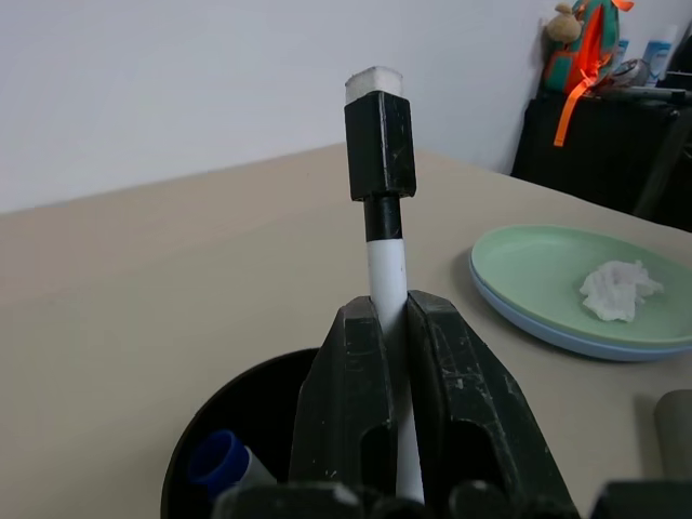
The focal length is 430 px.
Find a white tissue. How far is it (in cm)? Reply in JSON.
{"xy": [619, 285], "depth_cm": 36.5}
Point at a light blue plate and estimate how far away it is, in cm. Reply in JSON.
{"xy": [563, 340], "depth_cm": 30.8}
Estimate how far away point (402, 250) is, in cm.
9.8
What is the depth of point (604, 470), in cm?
23.6
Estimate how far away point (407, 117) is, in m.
0.103
